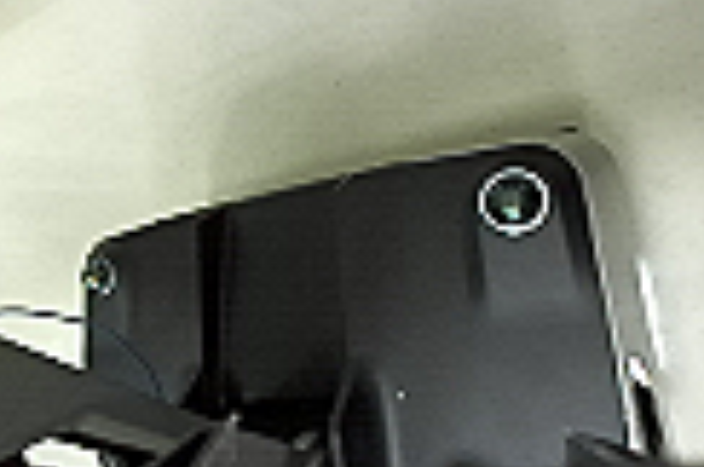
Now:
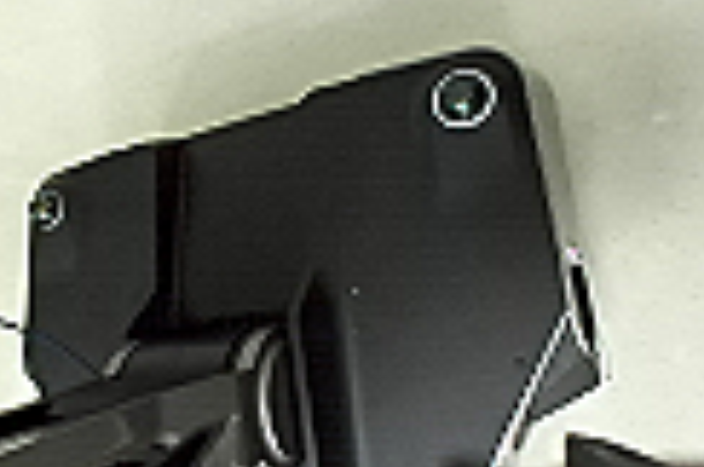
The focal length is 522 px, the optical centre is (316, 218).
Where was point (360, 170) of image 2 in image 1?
[405, 268]
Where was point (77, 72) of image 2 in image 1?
[128, 110]
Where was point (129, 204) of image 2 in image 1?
[176, 278]
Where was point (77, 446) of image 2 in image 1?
out of view
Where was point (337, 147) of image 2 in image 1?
[380, 241]
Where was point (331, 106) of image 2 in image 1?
[374, 196]
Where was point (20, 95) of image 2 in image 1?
[76, 131]
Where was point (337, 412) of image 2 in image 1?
out of view
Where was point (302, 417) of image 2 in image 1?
out of view
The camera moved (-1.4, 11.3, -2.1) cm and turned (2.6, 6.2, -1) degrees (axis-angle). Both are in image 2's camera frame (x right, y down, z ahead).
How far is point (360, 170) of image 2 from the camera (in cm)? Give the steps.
Match in image 1: (405, 268)
Lens distortion: small
With the camera's turn undone = (405, 268) rotated by (-2.6, -6.2, 1) degrees = (347, 292)
Parallax in y = 292 - 170 = 122 px
Pixels from centre = 292 - 218 = 74 px
Depth = (focal length × move down - pixels from centre × move ahead) / parallax = (522 × 11.3 - 74 × (-2.1)) / 122 = (5898.6 - (-155.4)) / 122 = 6054 / 122 = 49.6 cm
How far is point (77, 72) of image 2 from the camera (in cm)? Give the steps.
Match in image 1: (128, 110)
Lens distortion: small
With the camera's turn undone = (128, 110) rotated by (-2.6, -6.2, 1) degrees = (65, 126)
Parallax in y = 126 - 72 = 54 px
Pixels from centre = 126 - 218 = -92 px
Depth = (focal length × move down - pixels from centre × move ahead) / parallax = (522 × 11.3 - (-92) × (-2.1)) / 54 = (5898.6 - 193.2) / 54 = 5705.4 / 54 = 105.7 cm
